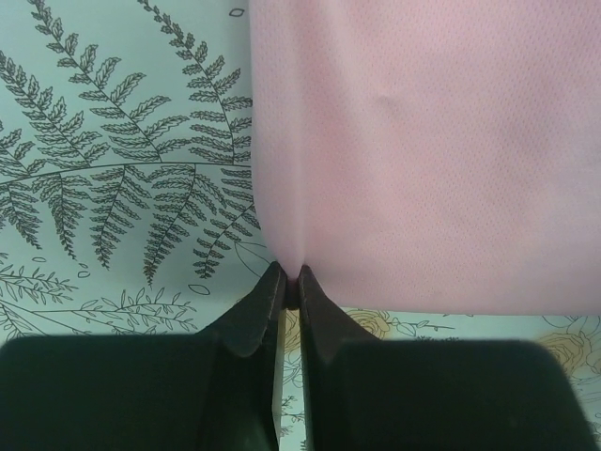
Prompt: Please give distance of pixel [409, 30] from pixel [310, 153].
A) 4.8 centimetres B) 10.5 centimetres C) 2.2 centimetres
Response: A)

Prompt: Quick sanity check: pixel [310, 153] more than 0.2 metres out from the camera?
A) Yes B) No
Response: B)

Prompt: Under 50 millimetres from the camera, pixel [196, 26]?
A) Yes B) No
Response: B)

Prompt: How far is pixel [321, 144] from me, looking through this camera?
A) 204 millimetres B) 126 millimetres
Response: B)

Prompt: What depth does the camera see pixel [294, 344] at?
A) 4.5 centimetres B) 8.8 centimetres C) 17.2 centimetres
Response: C)

